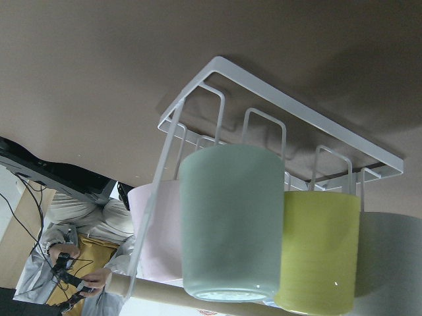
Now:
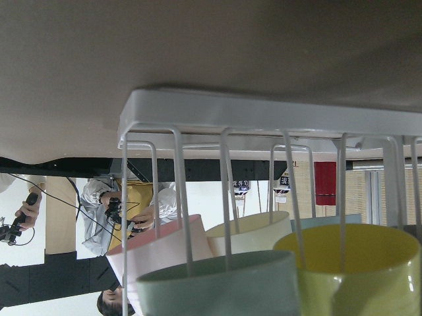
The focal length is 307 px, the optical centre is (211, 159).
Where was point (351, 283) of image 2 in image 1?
[316, 197]
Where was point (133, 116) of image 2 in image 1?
[211, 68]
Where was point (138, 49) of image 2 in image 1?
[241, 20]
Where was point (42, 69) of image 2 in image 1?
[183, 22]
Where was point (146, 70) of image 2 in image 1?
[233, 39]
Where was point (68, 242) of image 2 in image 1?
[12, 276]
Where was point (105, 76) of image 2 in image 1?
[209, 39]
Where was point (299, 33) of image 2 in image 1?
[314, 28]
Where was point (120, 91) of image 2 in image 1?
[205, 57]
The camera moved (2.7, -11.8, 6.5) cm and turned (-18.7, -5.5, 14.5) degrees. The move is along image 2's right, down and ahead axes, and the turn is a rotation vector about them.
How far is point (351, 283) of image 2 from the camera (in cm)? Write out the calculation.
Same point in image 1: (316, 197)
Lens distortion: small
Without the rotation = (316, 197) rotated by (18.7, 5.5, -14.5) degrees = (347, 62)
Disparity in y = 62 - 283 = -221 px
Pixels from centre = 62 - 159 = -97 px
Depth = (focal length * move down - pixels from centre * move ahead) / disparity = (307 * (-11.8) - (-97) * 6.5) / (-221) = (-3622.6 - (-630.5)) / (-221) = -2992.1 / (-221) = 13.5 cm
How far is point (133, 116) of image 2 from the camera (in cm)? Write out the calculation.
Same point in image 1: (211, 68)
Lens distortion: small
Without the rotation = (211, 68) rotated by (18.7, 5.5, -14.5) degrees = (202, -57)
Disparity in y = -57 - 116 = -173 px
Pixels from centre = -57 - 159 = -216 px
Depth = (focal length * move down - pixels from centre * move ahead) / disparity = (307 * (-11.8) - (-216) * 6.5) / (-173) = (-3622.6 - (-1404)) / (-173) = -2218.6 / (-173) = 12.8 cm
